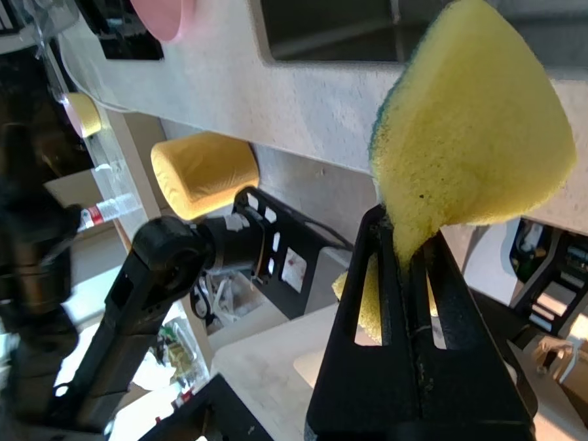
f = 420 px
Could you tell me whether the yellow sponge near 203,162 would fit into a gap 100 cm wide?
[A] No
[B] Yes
[B]
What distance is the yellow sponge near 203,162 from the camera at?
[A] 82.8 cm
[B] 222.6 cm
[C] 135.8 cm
[B]
